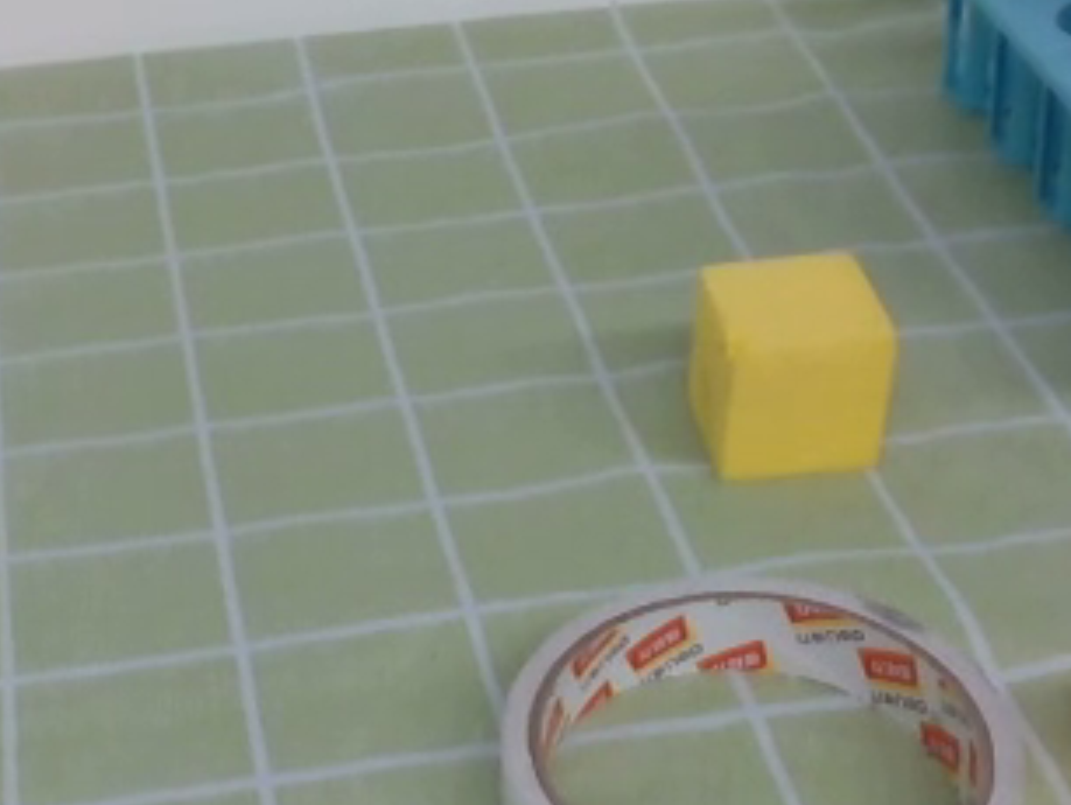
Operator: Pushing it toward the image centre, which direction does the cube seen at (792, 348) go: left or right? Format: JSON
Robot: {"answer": "left"}
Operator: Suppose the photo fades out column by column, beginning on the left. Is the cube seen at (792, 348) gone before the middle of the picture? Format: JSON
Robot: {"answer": "no"}
